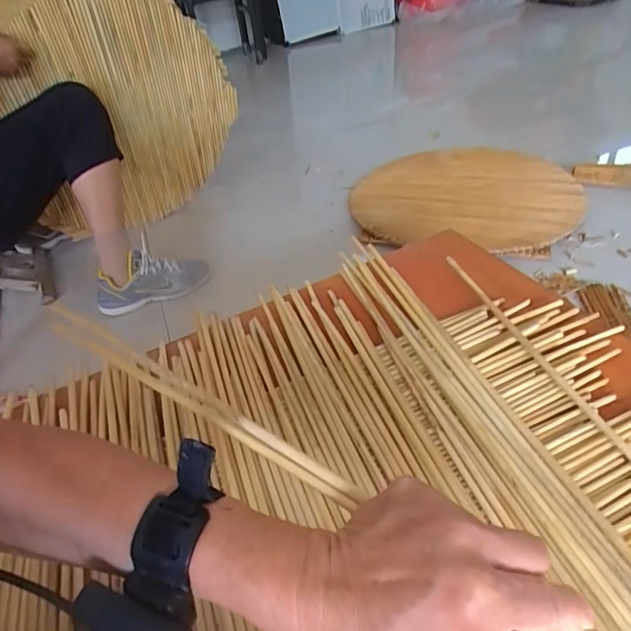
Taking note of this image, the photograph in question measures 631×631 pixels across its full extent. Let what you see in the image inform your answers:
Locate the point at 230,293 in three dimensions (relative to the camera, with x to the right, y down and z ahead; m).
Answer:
(-0.236, -0.062, 1.311)

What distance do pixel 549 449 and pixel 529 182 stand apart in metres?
1.066

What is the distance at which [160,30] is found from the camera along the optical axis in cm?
100.2

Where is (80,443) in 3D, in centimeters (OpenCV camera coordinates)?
(-15.4, 8.4, 30.9)

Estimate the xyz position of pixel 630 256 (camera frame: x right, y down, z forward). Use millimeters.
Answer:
(686, -129, 1028)

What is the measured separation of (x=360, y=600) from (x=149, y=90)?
117.6 centimetres

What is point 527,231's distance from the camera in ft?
3.640

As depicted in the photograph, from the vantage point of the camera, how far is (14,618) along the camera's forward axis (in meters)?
0.362

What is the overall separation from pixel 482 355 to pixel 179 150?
3.438ft

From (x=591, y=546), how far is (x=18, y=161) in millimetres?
1092

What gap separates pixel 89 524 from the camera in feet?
0.915

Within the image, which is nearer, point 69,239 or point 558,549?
point 558,549

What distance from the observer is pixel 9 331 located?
1.097m

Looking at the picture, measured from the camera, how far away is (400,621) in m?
0.215

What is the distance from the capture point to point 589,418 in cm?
44.7

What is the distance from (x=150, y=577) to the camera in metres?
0.266

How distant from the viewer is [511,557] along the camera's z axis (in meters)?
0.231

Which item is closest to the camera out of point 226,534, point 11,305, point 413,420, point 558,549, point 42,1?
point 226,534

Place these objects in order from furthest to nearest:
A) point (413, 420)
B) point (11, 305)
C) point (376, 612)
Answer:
point (11, 305), point (413, 420), point (376, 612)

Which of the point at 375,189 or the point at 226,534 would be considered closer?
the point at 226,534

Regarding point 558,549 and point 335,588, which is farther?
point 558,549

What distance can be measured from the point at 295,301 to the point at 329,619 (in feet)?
1.436

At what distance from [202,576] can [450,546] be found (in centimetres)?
13.4
